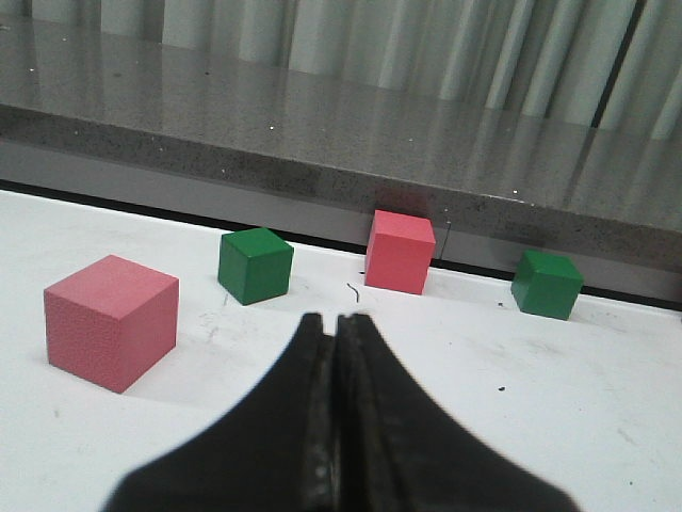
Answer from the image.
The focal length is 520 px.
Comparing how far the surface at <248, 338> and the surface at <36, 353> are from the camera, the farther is the surface at <248, 338>.
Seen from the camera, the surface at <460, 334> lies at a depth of 48 centimetres.
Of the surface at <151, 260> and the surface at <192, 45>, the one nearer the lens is the surface at <151, 260>.
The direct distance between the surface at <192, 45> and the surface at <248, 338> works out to 90 centimetres.
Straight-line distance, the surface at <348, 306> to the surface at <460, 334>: 11 centimetres.
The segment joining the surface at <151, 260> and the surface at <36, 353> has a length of 15 centimetres.
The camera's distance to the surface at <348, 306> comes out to 49 centimetres.
